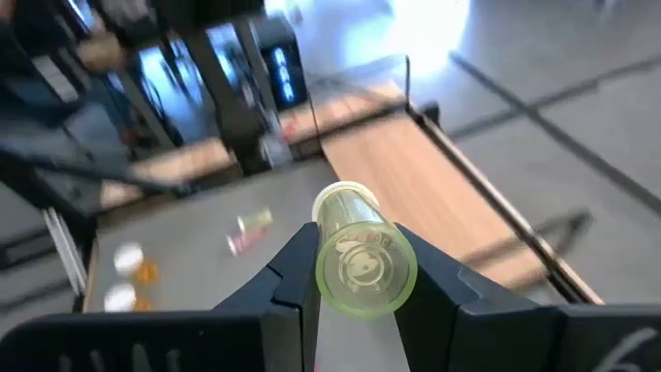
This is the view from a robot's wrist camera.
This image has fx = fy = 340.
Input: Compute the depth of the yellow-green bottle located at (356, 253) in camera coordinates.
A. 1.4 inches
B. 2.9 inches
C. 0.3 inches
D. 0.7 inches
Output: B
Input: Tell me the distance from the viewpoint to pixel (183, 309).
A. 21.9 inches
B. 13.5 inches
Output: A
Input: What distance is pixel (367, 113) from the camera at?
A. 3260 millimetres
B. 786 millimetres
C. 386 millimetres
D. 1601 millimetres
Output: B
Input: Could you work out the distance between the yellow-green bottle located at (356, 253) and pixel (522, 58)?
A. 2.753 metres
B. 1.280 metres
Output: A
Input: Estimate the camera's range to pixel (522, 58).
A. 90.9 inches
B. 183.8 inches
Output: A
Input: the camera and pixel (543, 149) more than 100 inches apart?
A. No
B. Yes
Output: A
